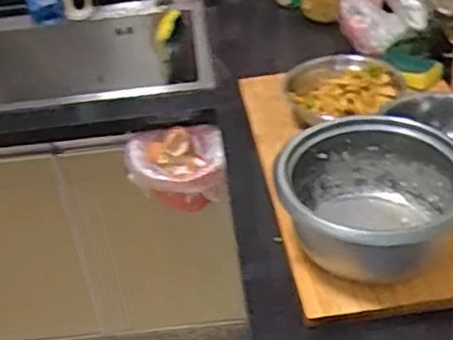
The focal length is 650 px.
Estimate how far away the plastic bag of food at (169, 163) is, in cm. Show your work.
Edges: (125, 167), (225, 167)
True span ≈ 18.3 cm
Span in pixels = 225 − 125 = 100 px
Distance from the camera = focal length × true span ÷ span in pixels = 650 × 18.3 ÷ 100 = 119.0 cm
